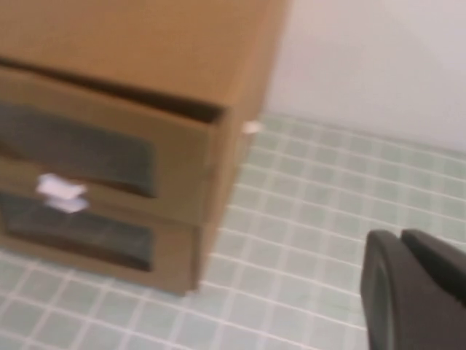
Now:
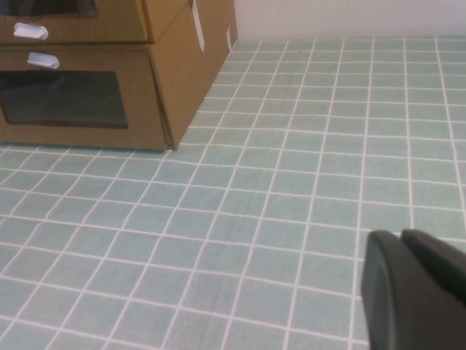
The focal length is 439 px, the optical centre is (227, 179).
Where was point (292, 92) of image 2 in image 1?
[324, 218]
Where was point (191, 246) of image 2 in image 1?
out of view
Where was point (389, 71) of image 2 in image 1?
[423, 204]
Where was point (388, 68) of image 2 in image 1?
[422, 199]
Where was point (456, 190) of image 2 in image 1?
out of view
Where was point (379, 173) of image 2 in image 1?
out of view
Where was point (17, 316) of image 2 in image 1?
out of view
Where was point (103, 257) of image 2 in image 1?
out of view
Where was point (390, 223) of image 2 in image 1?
out of view
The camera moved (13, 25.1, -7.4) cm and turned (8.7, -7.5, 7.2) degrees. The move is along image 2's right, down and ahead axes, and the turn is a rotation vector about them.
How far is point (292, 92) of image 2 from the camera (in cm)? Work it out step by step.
Match in image 1: (324, 218)
Lens distortion: small
Corrected for the turn = (324, 218) rotated by (-8.7, 7.5, -7.2) degrees = (398, 272)
Shift in y = 272 - 92 = 180 px
Pixels from centre = 272 - 179 = 93 px
Depth = (focal length · move down - pixels from centre · move ahead) / shift = (439 · 25.1 - 93 · (-7.4)) / 180 = (11018.9 - (-688.2)) / 180 = 11707.1 / 180 = 65.0 cm
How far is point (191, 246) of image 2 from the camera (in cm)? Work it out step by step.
Match in image 1: out of view, so can't triangulate
Estimated depth ≈ 43.9 cm
